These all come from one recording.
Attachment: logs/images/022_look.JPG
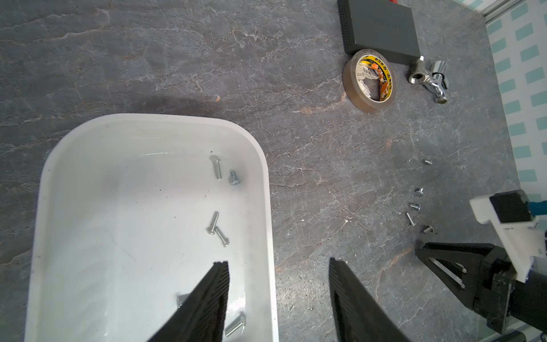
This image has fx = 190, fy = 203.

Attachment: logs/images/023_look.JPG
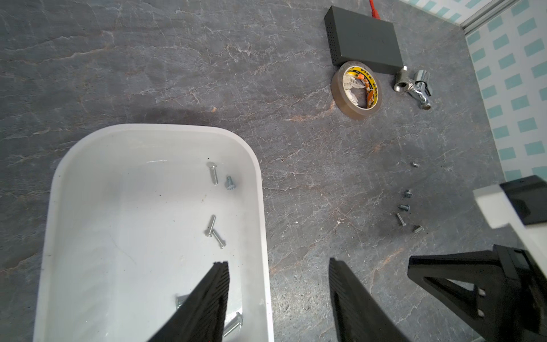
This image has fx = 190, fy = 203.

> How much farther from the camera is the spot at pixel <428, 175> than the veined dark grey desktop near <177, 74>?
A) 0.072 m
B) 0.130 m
B
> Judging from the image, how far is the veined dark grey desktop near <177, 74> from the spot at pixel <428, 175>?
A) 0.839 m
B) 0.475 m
B
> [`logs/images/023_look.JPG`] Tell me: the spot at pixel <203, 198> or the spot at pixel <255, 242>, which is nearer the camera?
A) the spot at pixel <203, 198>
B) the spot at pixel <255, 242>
B
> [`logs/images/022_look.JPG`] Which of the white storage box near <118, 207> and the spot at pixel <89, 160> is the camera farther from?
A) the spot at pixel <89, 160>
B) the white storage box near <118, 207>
B
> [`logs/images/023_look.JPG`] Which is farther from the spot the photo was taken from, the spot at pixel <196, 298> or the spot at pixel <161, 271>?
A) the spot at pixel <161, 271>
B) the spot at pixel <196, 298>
A
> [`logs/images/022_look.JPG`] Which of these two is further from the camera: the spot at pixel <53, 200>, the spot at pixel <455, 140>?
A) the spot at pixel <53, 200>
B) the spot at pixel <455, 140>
B
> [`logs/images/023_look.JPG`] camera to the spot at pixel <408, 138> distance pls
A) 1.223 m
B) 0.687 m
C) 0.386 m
C
